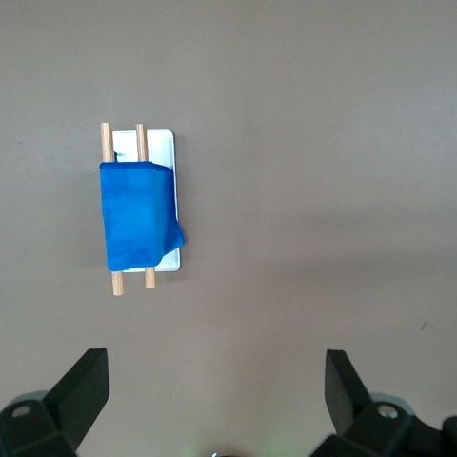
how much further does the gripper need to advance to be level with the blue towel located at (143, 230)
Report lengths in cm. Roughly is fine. 36 centimeters
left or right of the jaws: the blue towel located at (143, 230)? left
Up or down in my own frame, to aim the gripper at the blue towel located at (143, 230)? up
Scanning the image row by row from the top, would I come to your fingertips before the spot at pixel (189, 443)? yes
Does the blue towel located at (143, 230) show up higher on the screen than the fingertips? yes
